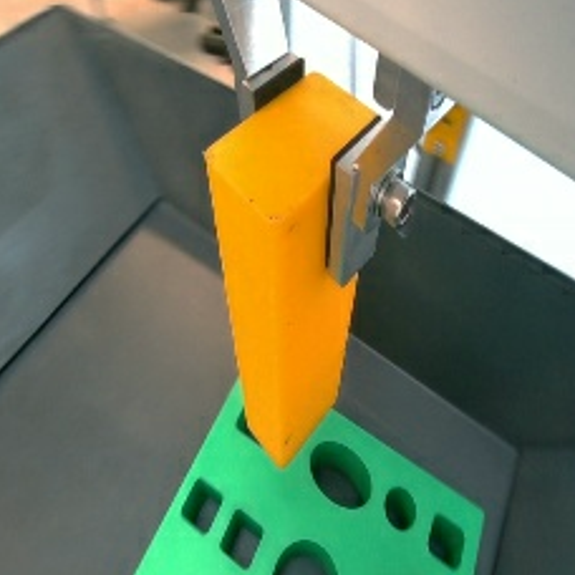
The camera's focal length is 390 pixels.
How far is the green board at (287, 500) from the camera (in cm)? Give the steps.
Physical size ≈ 24.5 cm
Edges: (175, 500), (467, 500)
Size in pixels = 467 - 175 = 292 px
Distance = focal length · physical size / size in pixels = 390 · 24.5 / 292 = 32.7 cm
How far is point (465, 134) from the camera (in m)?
0.360
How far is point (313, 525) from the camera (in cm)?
31.8
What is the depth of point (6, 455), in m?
0.384
